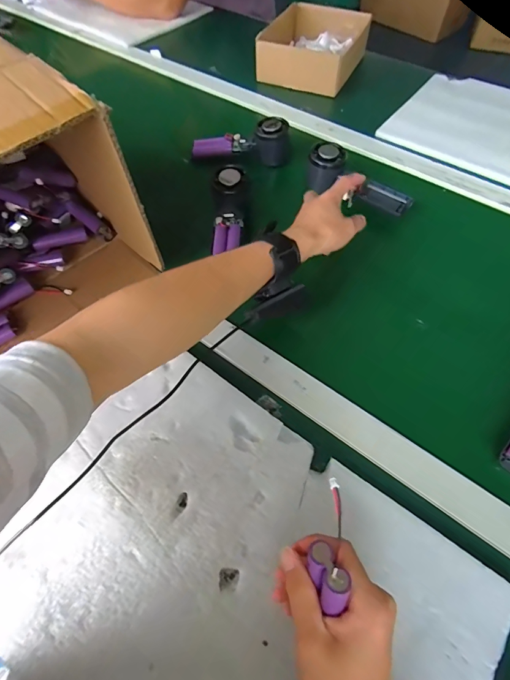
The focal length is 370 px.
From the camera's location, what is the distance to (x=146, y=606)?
11.77 inches

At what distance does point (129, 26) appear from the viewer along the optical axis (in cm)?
87.9

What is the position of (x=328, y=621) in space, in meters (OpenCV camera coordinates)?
(0.049, 0.186, 0.244)

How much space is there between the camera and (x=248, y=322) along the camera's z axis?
1.271 feet

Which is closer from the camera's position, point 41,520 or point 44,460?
point 44,460

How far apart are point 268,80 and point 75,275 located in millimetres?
560

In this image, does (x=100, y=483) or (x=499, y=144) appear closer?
(x=100, y=483)

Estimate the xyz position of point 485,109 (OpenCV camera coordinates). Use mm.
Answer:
(424, -425, 668)

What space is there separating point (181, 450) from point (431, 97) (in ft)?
2.485

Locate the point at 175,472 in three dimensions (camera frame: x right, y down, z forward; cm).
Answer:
(-7.7, 12.7, 35.4)

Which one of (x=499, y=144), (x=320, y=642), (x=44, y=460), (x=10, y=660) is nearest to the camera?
(x=44, y=460)

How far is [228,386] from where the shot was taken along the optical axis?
1.289ft

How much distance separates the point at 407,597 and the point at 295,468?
0.434 feet

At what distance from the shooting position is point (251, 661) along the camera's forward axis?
0.935ft

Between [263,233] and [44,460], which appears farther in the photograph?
[263,233]

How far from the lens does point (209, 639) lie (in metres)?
0.291

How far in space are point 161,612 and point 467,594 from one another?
24.6cm

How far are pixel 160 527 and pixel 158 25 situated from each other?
1.097 meters

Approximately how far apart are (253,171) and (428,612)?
0.623 metres

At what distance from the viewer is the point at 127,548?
0.321 m

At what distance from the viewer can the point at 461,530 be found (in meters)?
0.338

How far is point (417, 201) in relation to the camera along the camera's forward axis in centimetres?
59.5

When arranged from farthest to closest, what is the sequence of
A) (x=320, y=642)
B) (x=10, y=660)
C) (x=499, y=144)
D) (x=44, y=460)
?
(x=499, y=144) → (x=10, y=660) → (x=320, y=642) → (x=44, y=460)
